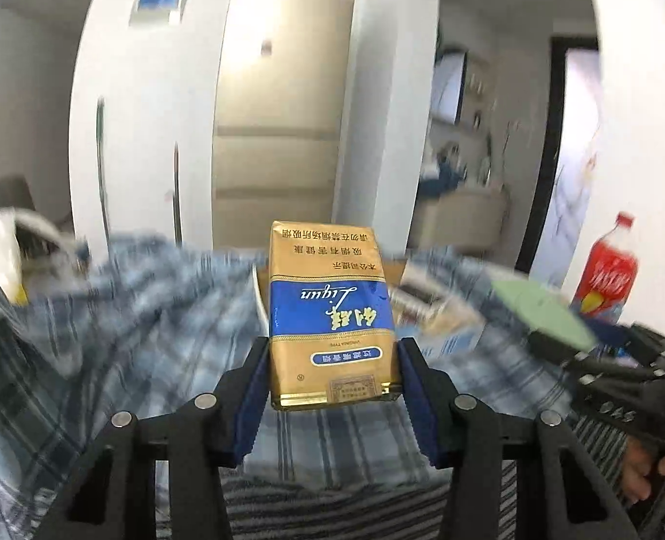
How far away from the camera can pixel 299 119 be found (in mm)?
1081

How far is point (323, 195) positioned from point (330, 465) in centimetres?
116.7

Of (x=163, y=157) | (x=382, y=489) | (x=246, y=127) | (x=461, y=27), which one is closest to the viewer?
(x=382, y=489)

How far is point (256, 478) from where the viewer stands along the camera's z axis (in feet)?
0.46

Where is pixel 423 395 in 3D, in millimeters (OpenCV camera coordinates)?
(27, 38, 81)

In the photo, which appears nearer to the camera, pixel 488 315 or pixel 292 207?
pixel 488 315

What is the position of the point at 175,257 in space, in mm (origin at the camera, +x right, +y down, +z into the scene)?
(-266, -21, 458)

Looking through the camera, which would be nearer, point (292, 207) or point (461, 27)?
point (292, 207)

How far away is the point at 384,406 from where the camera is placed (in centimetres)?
24.6

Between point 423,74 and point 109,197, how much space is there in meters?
1.82

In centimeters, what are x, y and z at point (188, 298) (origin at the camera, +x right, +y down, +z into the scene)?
(-18.5, 3.7, 35.4)

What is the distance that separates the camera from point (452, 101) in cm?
182.4

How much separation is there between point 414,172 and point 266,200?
2.548 ft

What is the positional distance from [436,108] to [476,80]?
0.43 meters

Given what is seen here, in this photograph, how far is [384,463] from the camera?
0.19 metres

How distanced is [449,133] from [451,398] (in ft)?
7.32

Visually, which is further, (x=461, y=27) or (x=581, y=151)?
(x=461, y=27)

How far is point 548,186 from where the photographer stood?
161.1cm

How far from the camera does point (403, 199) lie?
1496 millimetres

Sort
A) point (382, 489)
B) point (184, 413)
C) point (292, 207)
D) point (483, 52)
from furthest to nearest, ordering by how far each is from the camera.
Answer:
1. point (483, 52)
2. point (292, 207)
3. point (382, 489)
4. point (184, 413)

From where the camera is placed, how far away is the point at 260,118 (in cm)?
103.0

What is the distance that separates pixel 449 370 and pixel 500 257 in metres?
2.12

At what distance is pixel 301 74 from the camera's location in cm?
99.8
